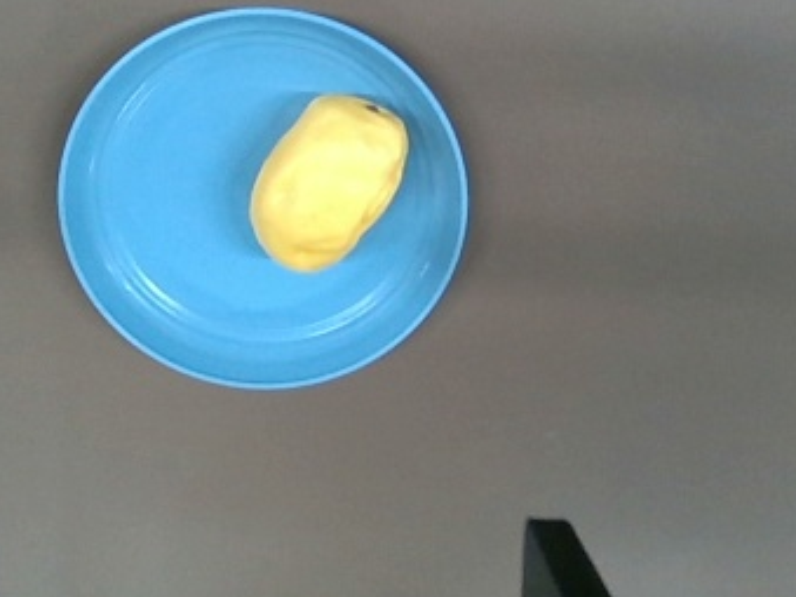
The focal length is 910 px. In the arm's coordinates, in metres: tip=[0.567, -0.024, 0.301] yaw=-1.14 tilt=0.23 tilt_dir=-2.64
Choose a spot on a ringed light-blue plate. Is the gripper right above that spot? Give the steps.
Ringed light-blue plate: pixel (181, 123)
Spot straight below the gripper: (284, 134)
Gap right in the picture ≈ -0.050 m
Gap up in the picture ≈ 0.001 m
Picture right, in the arm's axes = (cos(yaw), sin(yaw)) = (cos(-1.14), sin(-1.14)) = (0.418, -0.909)
Picture up, in the arm's axes = (-sin(yaw), cos(yaw)) = (0.909, 0.418)
Move = gap right × picture right + gap up × picture up = -0.050 × (0.418, -0.909) + 0.001 × (0.909, 0.418) = (-0.020, 0.046) m
New position = tip + move = (0.567, -0.024) + (-0.020, 0.046) = (0.547, 0.022) m
Distance to move = √((-0.020)² + 0.046²) = 0.050 m
Lined up (within 0.02 m)? 0.050 ≥ 0.02, so no
